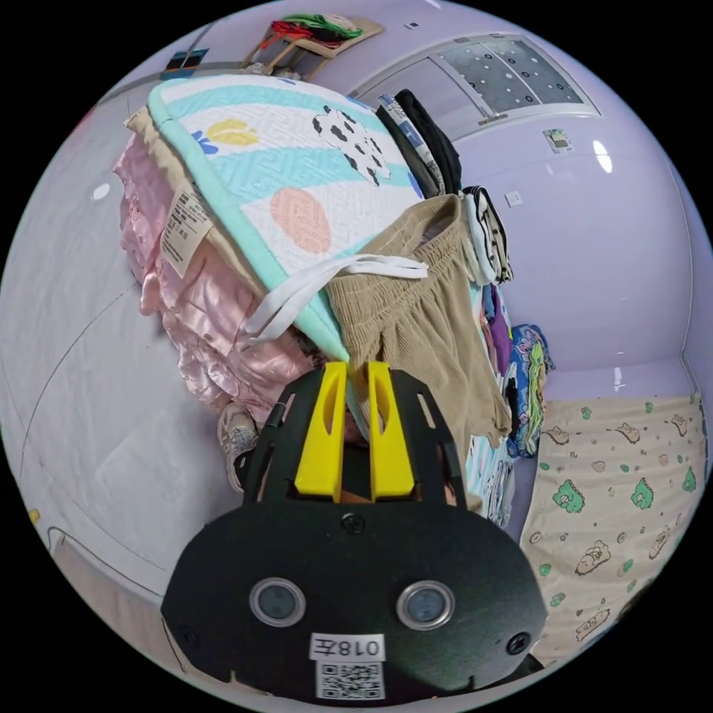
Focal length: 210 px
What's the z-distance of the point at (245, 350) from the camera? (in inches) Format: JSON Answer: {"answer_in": 9.6}
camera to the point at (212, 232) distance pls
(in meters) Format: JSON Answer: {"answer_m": 0.138}
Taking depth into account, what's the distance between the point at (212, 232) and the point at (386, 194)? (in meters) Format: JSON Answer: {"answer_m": 0.306}
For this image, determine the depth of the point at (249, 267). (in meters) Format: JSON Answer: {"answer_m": 0.160}
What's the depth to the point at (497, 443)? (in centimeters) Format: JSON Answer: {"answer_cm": 90.5}
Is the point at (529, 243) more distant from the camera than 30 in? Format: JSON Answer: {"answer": true}
